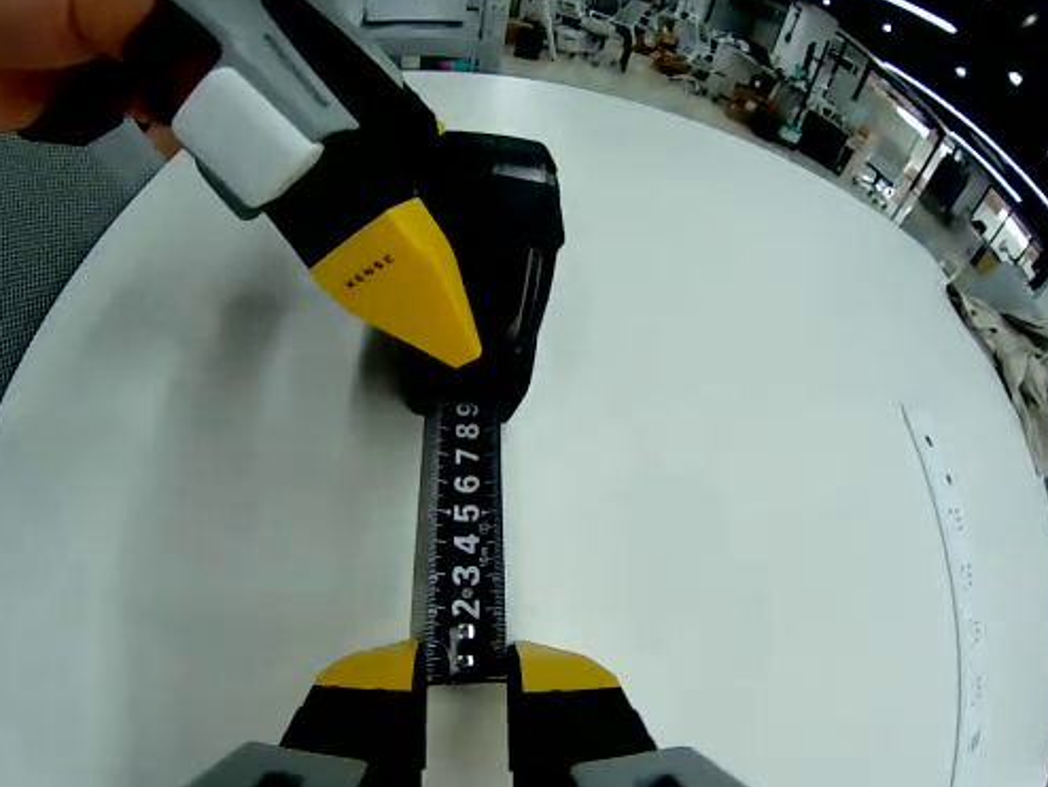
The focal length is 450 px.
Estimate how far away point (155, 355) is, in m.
0.169
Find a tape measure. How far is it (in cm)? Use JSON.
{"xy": [459, 609], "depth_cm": 11.8}
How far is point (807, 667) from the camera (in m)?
0.126
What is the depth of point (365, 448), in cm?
15.7
